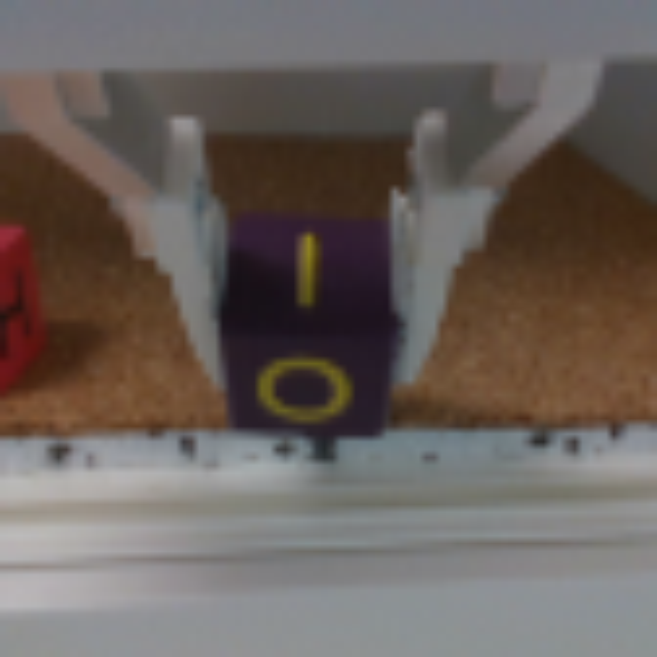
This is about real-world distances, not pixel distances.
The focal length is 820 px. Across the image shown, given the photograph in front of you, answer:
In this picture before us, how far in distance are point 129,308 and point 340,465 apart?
9.2 cm

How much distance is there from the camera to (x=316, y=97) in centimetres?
45.8

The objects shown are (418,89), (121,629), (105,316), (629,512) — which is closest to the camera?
(121,629)

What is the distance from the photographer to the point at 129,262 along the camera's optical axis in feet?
0.96

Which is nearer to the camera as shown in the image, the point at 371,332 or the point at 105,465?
the point at 371,332

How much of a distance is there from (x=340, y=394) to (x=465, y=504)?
42mm

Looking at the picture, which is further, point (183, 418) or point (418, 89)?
point (418, 89)

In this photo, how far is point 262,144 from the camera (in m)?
0.44

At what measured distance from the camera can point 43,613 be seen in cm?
16.4

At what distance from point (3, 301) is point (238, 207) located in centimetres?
15.4

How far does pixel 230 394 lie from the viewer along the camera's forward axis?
184 mm

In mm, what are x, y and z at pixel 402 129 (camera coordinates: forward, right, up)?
(469, 38, 115)

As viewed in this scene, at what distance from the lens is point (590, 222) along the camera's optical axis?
1.128ft

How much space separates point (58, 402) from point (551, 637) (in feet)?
0.42

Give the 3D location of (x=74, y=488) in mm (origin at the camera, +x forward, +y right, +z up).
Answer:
(196, -62, -38)

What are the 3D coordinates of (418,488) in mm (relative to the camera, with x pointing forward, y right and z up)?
(200, 20, -39)

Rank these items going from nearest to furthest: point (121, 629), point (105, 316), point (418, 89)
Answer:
point (121, 629) → point (105, 316) → point (418, 89)

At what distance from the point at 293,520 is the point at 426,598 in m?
0.04

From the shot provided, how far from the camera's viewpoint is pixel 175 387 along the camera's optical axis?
0.22 metres

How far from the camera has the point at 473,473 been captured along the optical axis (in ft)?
0.68

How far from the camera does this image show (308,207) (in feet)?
1.16

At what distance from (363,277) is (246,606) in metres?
0.07

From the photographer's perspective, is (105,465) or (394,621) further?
(105,465)
